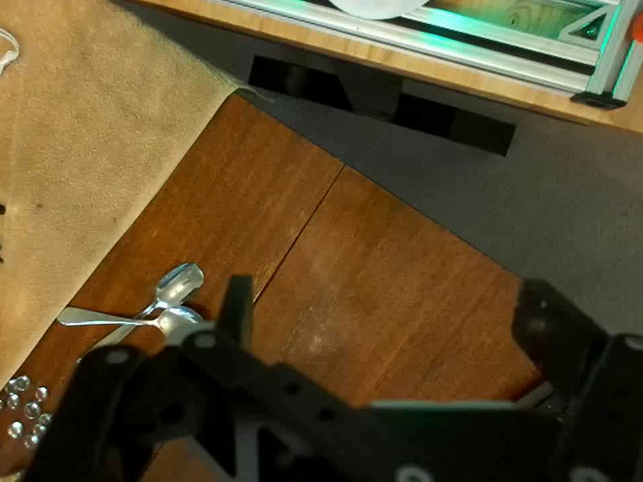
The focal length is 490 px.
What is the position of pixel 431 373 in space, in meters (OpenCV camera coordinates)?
(0.119, 0.145, 0.546)

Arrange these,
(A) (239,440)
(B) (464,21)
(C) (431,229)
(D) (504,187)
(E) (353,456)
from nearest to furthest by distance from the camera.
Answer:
(E) (353,456)
(A) (239,440)
(B) (464,21)
(C) (431,229)
(D) (504,187)

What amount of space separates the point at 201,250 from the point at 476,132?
2.618ft

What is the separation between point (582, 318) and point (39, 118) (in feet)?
1.96

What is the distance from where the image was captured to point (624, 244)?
3.987ft

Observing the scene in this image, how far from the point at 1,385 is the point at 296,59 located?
0.92 meters

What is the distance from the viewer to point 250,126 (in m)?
0.53

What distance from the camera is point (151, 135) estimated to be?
540 mm

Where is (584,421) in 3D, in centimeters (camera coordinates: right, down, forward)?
(4.4, 3.1, 8.6)

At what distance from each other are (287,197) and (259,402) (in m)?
0.46

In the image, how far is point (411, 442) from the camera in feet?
0.26

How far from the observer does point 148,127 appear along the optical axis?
1.770 feet

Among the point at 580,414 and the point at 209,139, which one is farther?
the point at 209,139

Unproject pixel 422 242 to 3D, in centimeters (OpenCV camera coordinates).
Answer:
(10.6, 0.2, 52.9)

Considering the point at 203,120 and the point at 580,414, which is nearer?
the point at 580,414

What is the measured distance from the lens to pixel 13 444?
2.036 feet

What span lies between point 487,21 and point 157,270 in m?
0.44

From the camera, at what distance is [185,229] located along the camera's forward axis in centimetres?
55.6

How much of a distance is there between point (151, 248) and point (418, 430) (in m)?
0.52

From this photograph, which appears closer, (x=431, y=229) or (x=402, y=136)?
(x=431, y=229)

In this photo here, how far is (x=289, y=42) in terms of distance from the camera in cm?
53.0

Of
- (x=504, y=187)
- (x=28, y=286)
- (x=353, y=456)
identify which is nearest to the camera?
(x=353, y=456)

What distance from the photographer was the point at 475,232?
124.6cm
